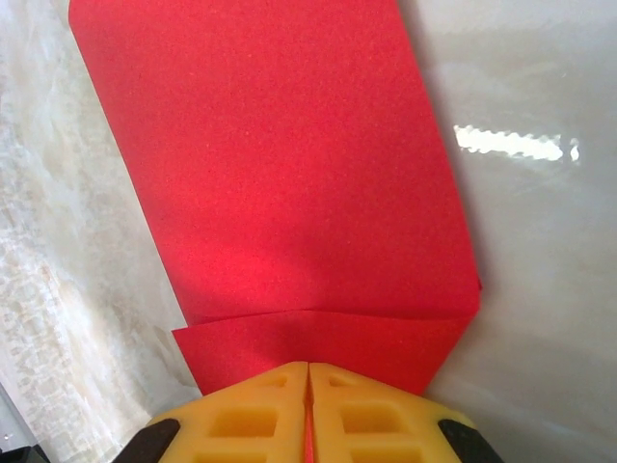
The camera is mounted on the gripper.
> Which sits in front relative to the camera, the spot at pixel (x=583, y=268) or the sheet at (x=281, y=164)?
spot at pixel (x=583, y=268)
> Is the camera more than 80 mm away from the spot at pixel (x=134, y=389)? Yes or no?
Yes
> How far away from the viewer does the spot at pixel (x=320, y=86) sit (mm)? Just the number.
70
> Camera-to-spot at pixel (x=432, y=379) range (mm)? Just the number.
72
